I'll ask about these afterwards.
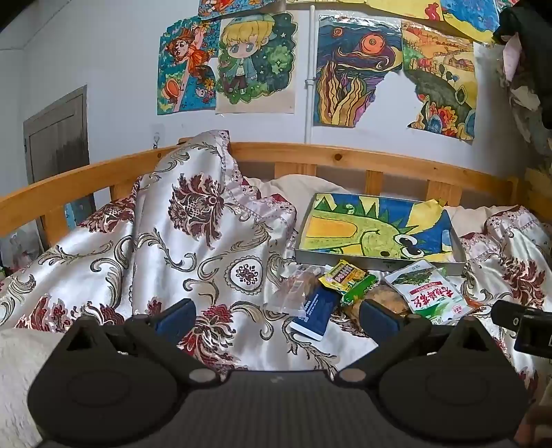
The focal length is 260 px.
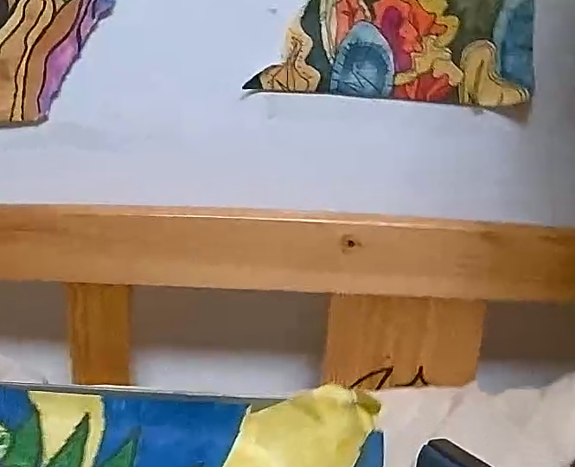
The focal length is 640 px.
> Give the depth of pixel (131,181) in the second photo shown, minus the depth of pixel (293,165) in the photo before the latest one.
-19.8 cm
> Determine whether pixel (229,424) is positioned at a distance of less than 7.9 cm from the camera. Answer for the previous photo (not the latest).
yes
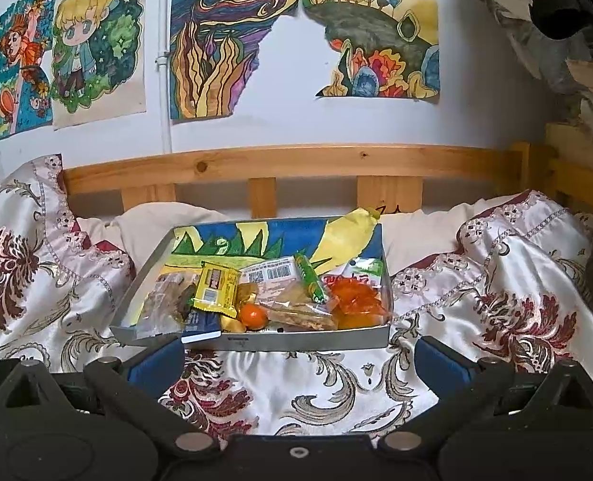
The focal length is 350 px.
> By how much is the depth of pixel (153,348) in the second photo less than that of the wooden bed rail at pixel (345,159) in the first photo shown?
18.9 cm
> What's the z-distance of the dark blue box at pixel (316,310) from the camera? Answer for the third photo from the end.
34.8 cm
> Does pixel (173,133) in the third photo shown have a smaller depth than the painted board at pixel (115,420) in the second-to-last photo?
no
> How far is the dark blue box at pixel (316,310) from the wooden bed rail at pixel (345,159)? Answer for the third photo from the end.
47.2 cm
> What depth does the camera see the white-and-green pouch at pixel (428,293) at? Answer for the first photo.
34.3 cm
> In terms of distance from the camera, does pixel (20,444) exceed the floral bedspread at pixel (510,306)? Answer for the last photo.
no
